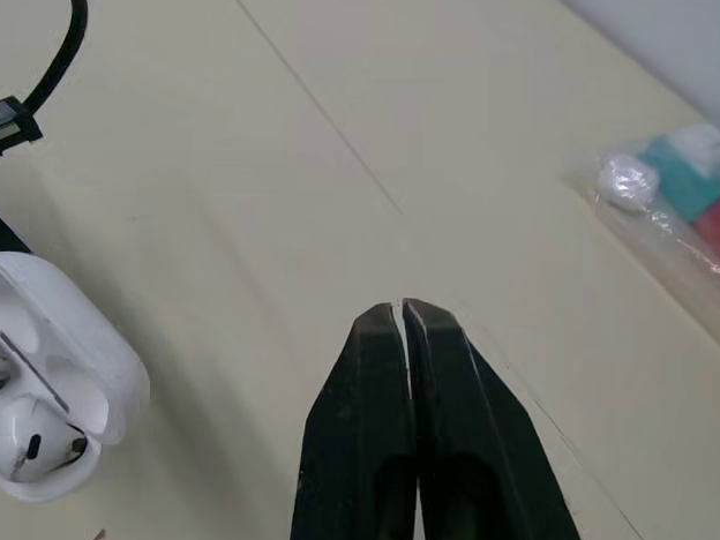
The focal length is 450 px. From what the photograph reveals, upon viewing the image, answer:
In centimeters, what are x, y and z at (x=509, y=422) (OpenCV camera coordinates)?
(2.1, 2.1, 6.3)

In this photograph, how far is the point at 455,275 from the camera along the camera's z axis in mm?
310

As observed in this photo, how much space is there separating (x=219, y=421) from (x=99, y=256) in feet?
0.40

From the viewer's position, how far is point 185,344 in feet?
0.80

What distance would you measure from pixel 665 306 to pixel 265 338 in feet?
0.97

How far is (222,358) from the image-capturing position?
0.24 m

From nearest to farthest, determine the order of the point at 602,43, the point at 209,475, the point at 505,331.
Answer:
1. the point at 209,475
2. the point at 505,331
3. the point at 602,43

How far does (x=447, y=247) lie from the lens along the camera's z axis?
1.055ft

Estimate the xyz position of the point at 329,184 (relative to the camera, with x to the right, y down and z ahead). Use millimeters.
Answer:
(-22, -63, 330)

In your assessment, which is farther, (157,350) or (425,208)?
(425,208)

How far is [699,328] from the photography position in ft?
1.09

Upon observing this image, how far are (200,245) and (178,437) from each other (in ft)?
0.38

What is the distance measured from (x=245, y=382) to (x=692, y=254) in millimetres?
366

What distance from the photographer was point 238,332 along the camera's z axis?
0.25 m

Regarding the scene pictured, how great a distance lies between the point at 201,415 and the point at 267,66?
29.9 centimetres

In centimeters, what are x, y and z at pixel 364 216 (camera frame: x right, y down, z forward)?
(0.3, -3.8, 32.0)

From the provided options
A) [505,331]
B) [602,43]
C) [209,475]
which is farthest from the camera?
[602,43]

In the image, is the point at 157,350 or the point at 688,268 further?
the point at 688,268

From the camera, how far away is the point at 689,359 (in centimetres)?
31.6

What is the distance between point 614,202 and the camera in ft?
1.25

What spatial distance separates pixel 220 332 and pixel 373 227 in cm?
12.7

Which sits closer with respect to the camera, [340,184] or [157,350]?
[157,350]

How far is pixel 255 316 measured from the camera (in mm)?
261
